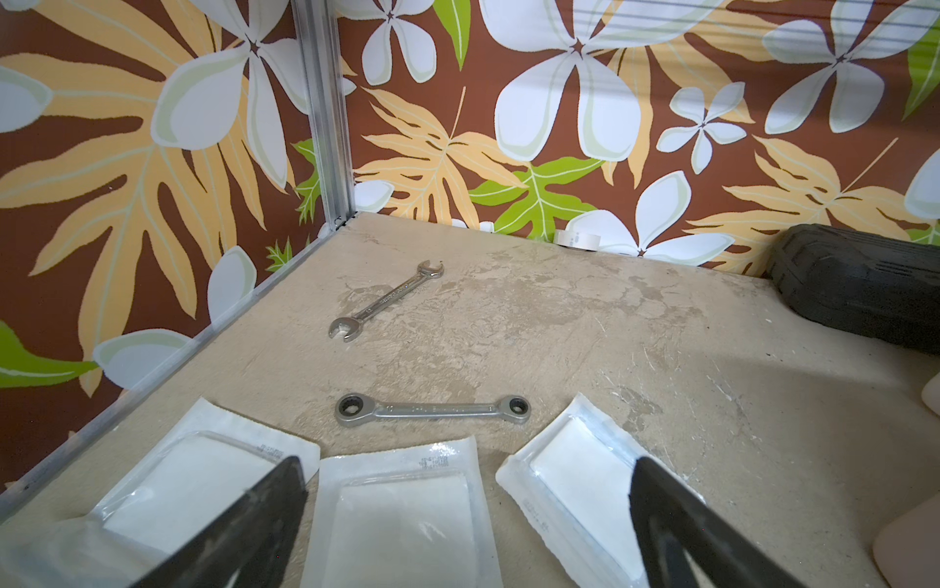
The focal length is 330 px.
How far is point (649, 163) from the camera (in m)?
0.439
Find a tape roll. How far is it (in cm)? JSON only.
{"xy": [573, 239], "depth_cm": 45.0}
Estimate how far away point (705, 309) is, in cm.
37.3
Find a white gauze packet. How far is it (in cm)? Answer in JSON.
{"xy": [403, 529], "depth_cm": 17.6}
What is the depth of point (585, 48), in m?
0.389
